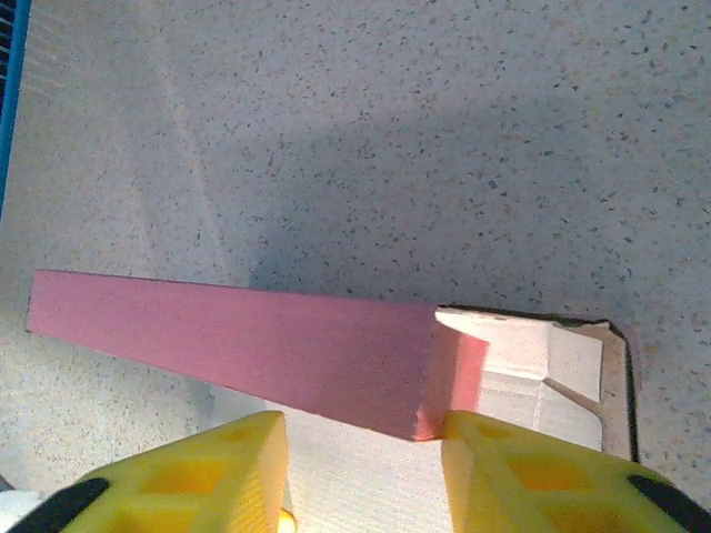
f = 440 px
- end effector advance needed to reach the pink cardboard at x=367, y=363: 0.7 cm
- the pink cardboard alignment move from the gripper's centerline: 0.1 cm to the right, 1.3 cm up
